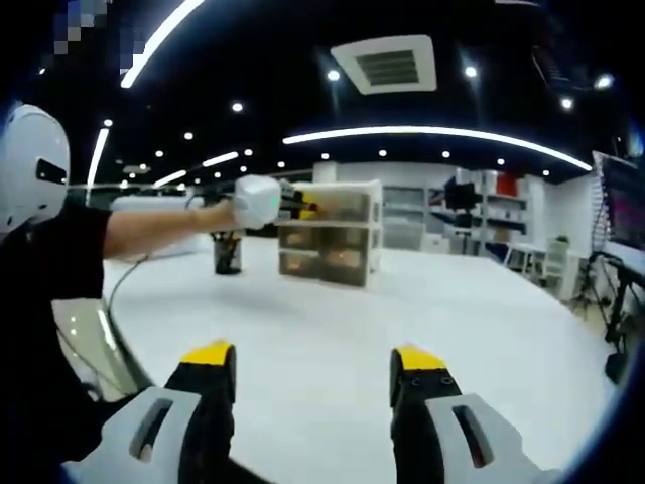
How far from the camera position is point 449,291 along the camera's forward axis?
0.430m

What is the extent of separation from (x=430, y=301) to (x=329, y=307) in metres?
0.210

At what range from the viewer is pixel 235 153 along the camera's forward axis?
4.710 metres

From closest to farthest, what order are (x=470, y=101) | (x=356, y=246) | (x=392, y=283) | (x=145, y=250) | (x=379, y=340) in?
(x=379, y=340) → (x=145, y=250) → (x=356, y=246) → (x=392, y=283) → (x=470, y=101)

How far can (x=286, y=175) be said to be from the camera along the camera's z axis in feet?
17.963

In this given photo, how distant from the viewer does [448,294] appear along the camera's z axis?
41.1cm

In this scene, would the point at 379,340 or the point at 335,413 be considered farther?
the point at 379,340

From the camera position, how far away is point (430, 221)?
14.878 ft

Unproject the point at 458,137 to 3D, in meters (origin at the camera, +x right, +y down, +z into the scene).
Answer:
(2.997, -2.370, 3.348)

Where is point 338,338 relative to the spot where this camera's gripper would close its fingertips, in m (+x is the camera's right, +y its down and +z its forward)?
(0.017, 0.063, 0.139)

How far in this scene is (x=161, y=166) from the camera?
4.780 m

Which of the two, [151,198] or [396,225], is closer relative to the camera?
[151,198]

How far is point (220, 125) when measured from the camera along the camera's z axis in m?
3.446

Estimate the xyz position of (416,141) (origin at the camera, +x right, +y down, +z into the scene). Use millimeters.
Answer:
(2272, -2447, 4037)

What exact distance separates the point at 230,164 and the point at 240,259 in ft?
19.167

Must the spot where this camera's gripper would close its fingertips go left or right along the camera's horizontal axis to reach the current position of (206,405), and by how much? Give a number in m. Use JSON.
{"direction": "left", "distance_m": 0.050}

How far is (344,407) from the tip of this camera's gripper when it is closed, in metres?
0.084

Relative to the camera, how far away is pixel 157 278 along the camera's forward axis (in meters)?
0.458

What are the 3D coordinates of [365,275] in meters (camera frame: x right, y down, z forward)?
(0.104, 0.057, 0.450)

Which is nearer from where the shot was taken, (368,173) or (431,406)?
(431,406)

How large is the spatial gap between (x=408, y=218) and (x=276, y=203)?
5102 millimetres

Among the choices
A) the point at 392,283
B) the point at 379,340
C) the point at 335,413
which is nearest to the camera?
the point at 335,413

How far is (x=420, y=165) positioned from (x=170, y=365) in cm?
577.6

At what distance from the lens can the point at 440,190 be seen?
4.427 m

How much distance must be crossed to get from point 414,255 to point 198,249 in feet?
3.433

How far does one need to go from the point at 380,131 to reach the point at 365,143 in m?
1.445

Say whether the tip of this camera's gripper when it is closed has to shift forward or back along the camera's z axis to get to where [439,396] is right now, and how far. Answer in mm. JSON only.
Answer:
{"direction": "back", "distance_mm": 72}
